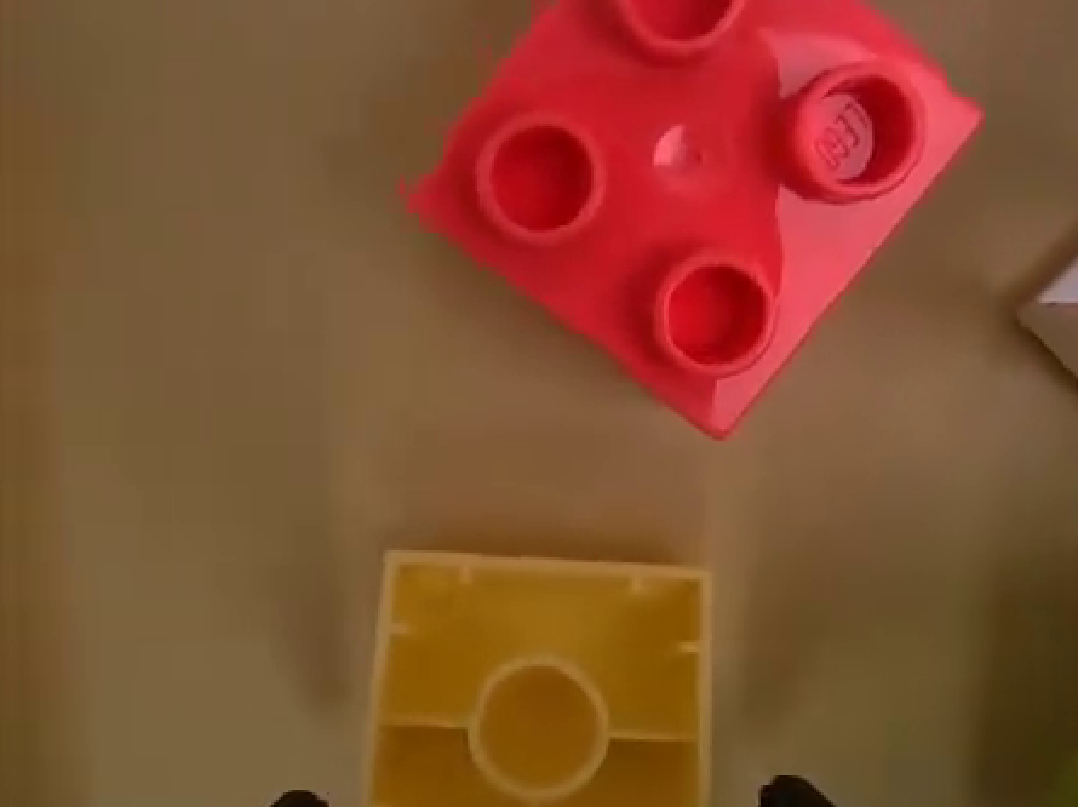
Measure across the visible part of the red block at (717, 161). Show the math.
Real size: about 3.2 cm
Endpoints: (533, 24), (859, 268)
Apparent size = sqrt((859 - 533)^2 + (268 - 24)^2) = 407 px
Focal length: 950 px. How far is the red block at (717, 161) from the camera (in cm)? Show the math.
Distance = focal length * real size / apparent size = 950 * 3.2 / 407 = 7.5 cm
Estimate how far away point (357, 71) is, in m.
0.091
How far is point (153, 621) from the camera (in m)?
0.108
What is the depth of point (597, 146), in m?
0.071
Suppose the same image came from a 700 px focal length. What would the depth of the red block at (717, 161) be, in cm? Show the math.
Distance = focal length * real size / apparent size = 700 * 3.2 / 407 = 5.5 cm
